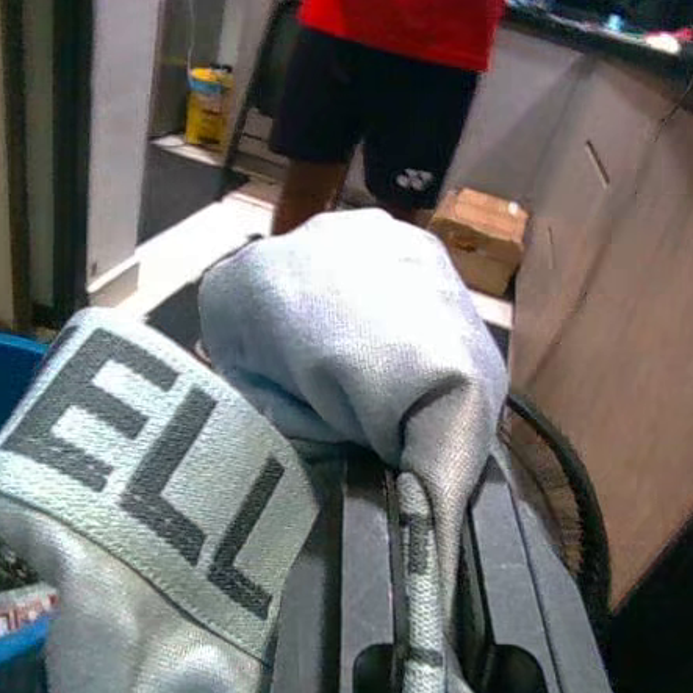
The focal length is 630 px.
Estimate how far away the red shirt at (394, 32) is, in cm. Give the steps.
Physical size ~ 28.7 cm
Endpoints: (324, 32), (495, 32)
Size in the image = 495 - 324 = 171 px
Distance from the camera = focal length * physical size / size in the image = 630 * 28.7 / 171 = 105.7 cm
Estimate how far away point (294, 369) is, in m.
0.093
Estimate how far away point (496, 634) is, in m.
0.066
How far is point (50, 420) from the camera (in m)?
0.084
